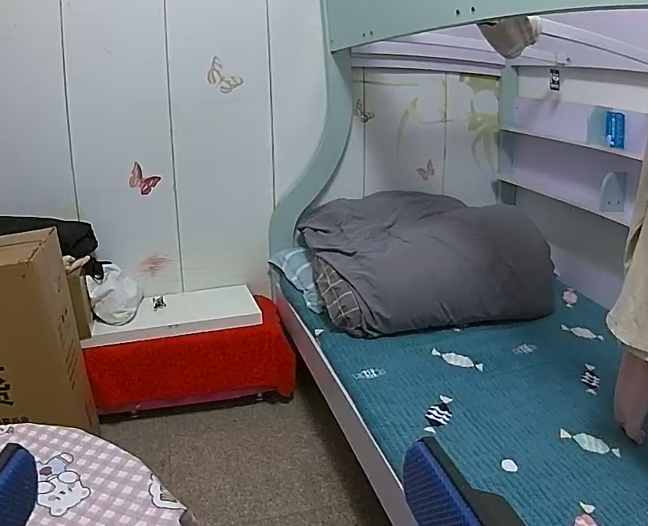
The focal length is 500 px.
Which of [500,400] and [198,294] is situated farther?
[198,294]

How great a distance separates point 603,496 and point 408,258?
0.934 metres

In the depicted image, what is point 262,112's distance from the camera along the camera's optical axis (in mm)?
1899

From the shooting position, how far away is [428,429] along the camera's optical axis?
113.3 cm

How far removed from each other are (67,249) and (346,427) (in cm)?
110.9

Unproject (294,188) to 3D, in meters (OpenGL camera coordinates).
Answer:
(-0.116, 0.305, -2.022)

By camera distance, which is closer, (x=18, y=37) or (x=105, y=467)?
(x=105, y=467)

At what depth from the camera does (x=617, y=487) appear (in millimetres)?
891

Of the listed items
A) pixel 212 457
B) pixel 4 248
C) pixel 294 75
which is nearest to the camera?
pixel 4 248

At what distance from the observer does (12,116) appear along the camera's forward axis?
5.143 ft

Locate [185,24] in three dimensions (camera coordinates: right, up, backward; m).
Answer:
(-0.481, 0.926, -1.699)

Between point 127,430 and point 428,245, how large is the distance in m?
1.281

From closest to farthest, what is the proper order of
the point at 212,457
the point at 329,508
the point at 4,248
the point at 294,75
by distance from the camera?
the point at 4,248 < the point at 329,508 < the point at 212,457 < the point at 294,75

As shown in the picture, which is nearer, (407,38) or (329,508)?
(329,508)

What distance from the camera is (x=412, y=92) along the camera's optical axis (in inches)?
81.89

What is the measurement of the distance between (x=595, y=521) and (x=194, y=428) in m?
1.417

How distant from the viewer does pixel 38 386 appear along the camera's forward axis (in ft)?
3.995

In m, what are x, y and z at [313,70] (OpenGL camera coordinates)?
(-0.016, 0.778, -1.914)

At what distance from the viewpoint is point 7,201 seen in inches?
65.05

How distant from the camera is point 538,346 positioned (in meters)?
1.526

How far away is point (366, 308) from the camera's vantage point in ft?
4.967

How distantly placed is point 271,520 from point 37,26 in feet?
6.317

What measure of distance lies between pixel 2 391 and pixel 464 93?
2.194m
